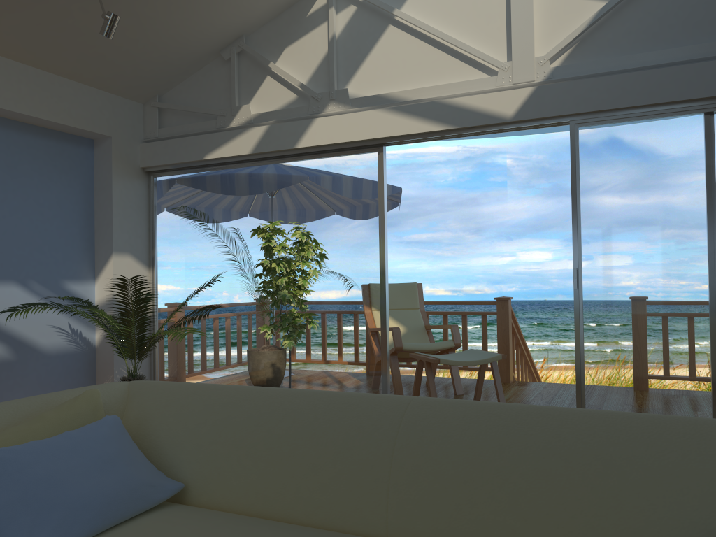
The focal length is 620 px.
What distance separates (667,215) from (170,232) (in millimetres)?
3784

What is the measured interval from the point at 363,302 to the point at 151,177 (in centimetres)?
226

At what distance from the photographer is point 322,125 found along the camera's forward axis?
4515 millimetres

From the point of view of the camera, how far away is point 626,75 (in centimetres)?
365

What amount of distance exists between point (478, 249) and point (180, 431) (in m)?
8.99

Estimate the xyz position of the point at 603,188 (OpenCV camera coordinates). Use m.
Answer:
(1.49, -0.49, 3.76)

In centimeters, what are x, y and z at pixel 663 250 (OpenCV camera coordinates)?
(178, -10, 362)

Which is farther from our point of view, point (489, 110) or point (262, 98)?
point (262, 98)

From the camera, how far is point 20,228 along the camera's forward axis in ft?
14.7

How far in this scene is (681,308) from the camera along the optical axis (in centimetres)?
358

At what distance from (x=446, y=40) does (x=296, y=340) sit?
87.8 inches

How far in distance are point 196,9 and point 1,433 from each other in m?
3.54

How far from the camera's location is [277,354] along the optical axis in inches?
189

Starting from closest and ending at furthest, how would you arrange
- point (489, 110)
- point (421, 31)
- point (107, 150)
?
point (489, 110) < point (421, 31) < point (107, 150)

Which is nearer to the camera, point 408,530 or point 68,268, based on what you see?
point 408,530

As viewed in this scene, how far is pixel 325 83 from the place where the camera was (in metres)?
4.62

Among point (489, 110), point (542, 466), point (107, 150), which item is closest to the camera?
point (542, 466)

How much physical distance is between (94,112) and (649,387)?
4.40 metres

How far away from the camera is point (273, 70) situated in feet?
15.8

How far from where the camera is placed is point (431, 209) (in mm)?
10696

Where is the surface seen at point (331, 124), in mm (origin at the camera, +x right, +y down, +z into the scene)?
(-195, -1044, 4485)

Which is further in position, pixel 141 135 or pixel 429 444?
pixel 141 135

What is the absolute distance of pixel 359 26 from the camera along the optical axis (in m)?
4.51
